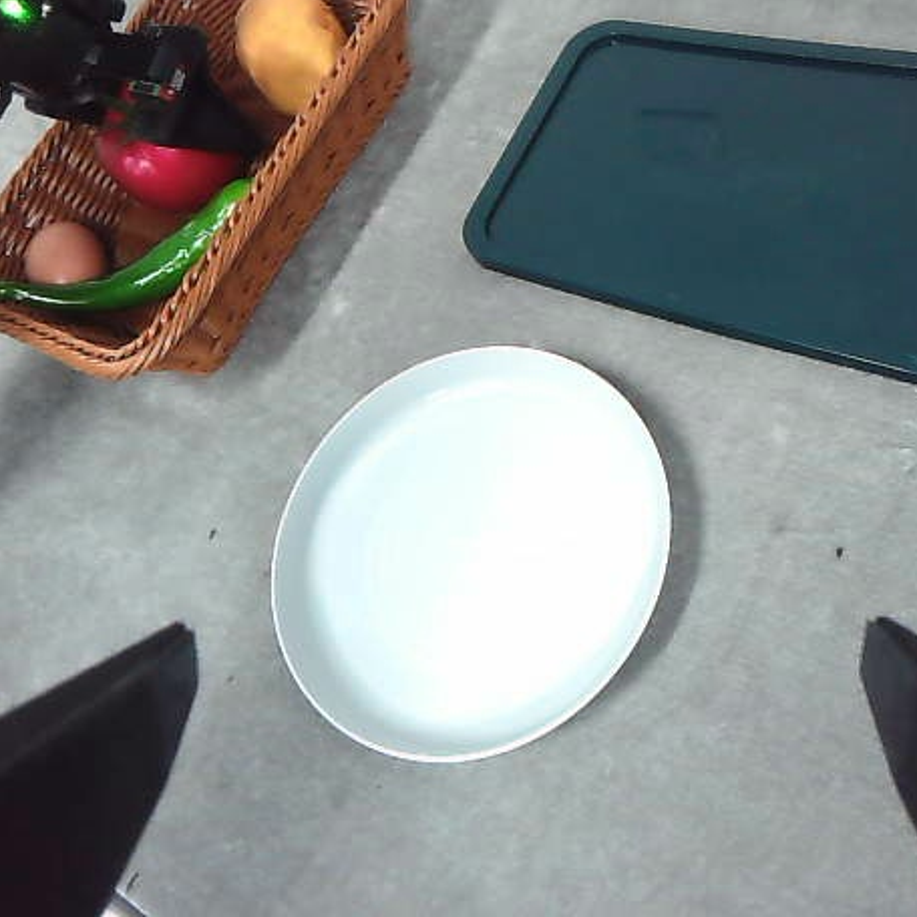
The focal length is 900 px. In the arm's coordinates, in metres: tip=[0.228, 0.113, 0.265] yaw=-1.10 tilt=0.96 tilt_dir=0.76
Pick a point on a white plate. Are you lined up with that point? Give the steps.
White plate: at (469, 556)
Spot straight below the gripper: (787, 850)
Gap right in the picture ~ -0.120 m
Gap up in the picture ~ 0.121 m
Picture right, in the arm's axes = (cos(yaw), sin(yaw)) = (cos(-1.10), sin(-1.10)) = (0.454, -0.891)
Picture up, in the arm's axes = (-sin(yaw), cos(yaw)) = (0.891, 0.454)
Move = gap right * picture right + gap up * picture up = -0.120 * (0.454, -0.891) + 0.121 * (0.891, 0.454) = (0.053, 0.162) m
New position = tip + move = (0.228, 0.113) + (0.053, 0.162) = (0.281, 0.275) m
Length of the move = sqrt(0.053**2 + 0.162**2) = 0.170 m
Lined up (within 0.02 m)? 0.170 >= 0.02, so no
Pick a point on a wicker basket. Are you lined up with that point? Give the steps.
Wicker basket: at (188, 332)
Spot straight below the gripper: (787, 850)
Gap right in the picture ~ -0.258 m
Gap up in the picture ~ 0.240 m
Picture right, in the arm's axes = (cos(yaw), sin(yaw)) = (cos(-1.10), sin(-1.10)) = (0.454, -0.891)
Picture up, in the arm's axes = (-sin(yaw), cos(yaw)) = (0.891, 0.454)
Move = gap right * picture right + gap up * picture up = -0.258 * (0.454, -0.891) + 0.240 * (0.891, 0.454) = (0.097, 0.339) m
New position = tip + move = (0.228, 0.113) + (0.097, 0.339) = (0.325, 0.452) m
Length of the move = sqrt(0.097**2 + 0.339**2) = 0.353 m
Lined up (within 0.02 m)? 0.353 >= 0.02, so no
